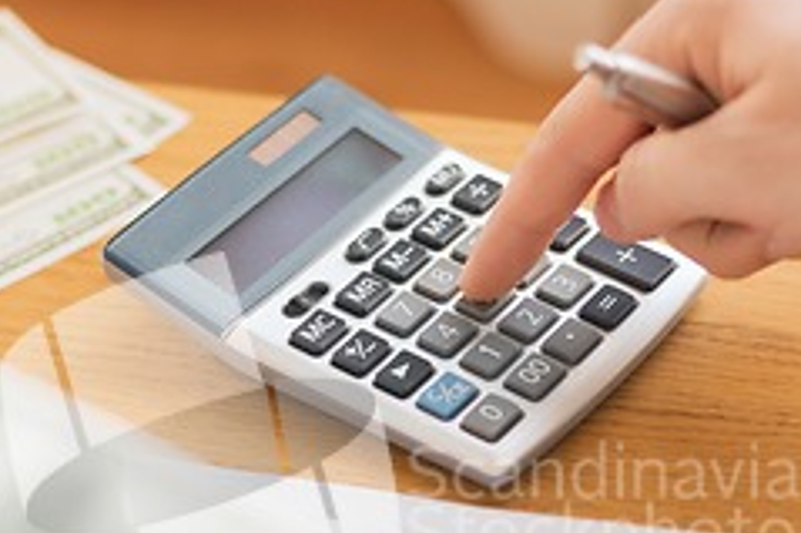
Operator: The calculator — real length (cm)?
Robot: 13.2 centimeters
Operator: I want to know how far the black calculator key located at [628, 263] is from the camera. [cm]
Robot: 80.8 centimeters
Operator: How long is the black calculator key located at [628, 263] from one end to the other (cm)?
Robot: 2.6 centimeters
